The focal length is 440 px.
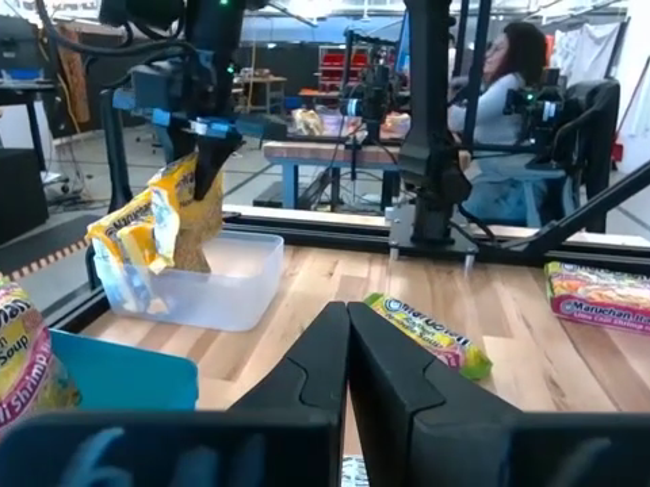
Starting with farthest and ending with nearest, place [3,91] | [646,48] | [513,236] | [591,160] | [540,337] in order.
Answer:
[646,48] → [3,91] → [591,160] → [513,236] → [540,337]

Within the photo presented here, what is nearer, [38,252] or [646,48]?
[38,252]

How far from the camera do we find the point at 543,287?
22.62 inches

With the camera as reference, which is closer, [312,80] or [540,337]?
[540,337]

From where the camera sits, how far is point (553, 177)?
5.839 feet

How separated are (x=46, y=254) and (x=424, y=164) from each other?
3.07 meters

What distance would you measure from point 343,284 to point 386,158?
1186 millimetres

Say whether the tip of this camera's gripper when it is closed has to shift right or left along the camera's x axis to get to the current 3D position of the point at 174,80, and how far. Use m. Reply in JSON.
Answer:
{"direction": "left", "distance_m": 0.139}

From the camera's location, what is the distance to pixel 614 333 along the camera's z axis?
1.548ft

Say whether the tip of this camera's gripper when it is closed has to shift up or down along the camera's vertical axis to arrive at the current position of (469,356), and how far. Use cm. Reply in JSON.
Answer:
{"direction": "down", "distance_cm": 7.9}

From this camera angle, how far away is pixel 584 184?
179.6 centimetres

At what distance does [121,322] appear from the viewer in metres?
0.46

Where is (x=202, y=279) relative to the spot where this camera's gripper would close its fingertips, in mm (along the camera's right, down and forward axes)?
(-127, 15, 318)

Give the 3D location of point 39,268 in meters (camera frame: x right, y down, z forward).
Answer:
(-1.800, 0.158, 2.688)

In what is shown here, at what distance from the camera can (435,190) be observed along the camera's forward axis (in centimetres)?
61.5

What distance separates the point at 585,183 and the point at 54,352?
6.398ft

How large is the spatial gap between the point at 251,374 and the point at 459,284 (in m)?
0.31

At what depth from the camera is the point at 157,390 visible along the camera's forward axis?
0.31 m

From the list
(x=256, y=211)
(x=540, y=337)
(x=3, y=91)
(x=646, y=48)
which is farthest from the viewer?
(x=646, y=48)

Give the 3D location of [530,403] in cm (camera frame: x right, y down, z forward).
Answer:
(16.9, 13.3, 36.5)

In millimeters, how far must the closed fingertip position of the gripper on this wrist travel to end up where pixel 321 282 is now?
461

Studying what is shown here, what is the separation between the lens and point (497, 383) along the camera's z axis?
38.8 cm

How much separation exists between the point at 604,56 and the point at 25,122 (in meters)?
6.13

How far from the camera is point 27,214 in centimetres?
323.0

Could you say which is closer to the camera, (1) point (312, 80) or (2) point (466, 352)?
(2) point (466, 352)

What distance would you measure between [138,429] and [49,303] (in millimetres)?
2717

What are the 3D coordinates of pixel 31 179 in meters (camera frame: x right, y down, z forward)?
(-2.241, -0.492, 3.255)
